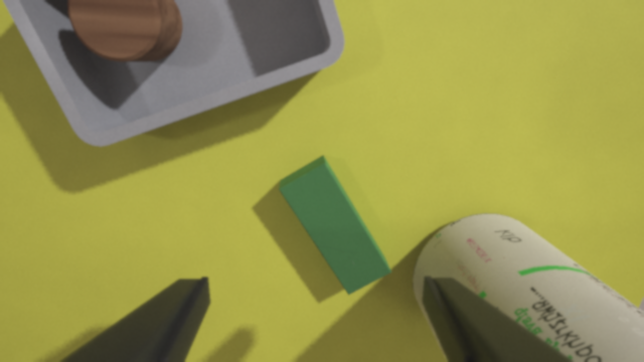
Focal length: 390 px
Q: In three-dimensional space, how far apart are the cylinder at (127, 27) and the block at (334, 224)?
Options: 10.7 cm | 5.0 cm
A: 10.7 cm
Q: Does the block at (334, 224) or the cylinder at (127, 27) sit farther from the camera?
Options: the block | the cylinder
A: the block
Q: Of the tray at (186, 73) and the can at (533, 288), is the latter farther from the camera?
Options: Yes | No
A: No
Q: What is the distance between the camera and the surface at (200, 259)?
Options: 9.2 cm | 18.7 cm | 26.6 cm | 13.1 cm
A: 18.7 cm
